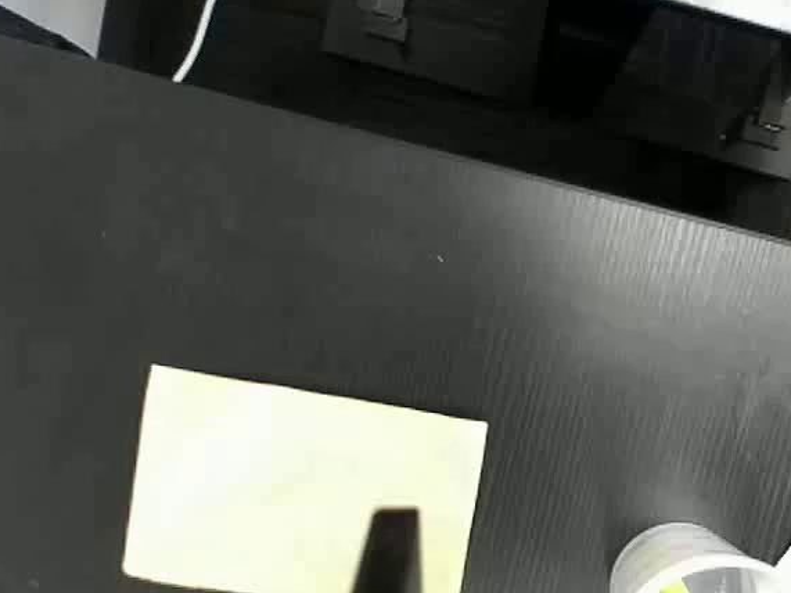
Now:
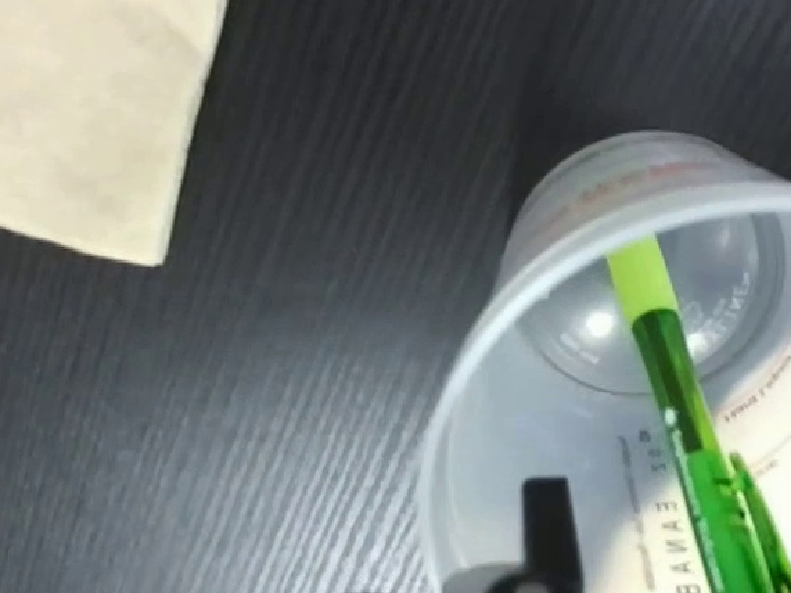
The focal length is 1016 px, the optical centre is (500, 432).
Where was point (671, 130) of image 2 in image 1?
[675, 522]
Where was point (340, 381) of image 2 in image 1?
out of view
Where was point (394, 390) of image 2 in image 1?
out of view
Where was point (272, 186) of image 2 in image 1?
[499, 579]
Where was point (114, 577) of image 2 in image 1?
out of view
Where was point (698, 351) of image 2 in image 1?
out of view
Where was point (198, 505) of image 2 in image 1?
out of view
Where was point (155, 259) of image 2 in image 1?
out of view
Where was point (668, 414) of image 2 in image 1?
out of view
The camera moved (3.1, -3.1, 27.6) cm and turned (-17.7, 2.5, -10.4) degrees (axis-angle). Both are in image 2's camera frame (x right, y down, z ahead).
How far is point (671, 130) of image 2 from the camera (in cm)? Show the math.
In image 1: (675, 522)
Lens distortion: small
Corrected for the turn = (675, 522) rotated by (17.7, -2.5, 10.4) degrees = (642, 233)
Parallax in y = 233 - 130 = 103 px
Pixels from centre = 233 - 432 = -199 px
Depth = (focal length * move down - pixels from centre * move ahead) / parallax = (1016 * (-3.1) - (-199) * 27.6) / 103 = (-3149.6 - (-5492.4)) / 103 = 2342.8 / 103 = 22.7 cm
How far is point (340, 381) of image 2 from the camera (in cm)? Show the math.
In image 1: out of view, so can't triangulate
Depth by eye ~ 25.6 cm
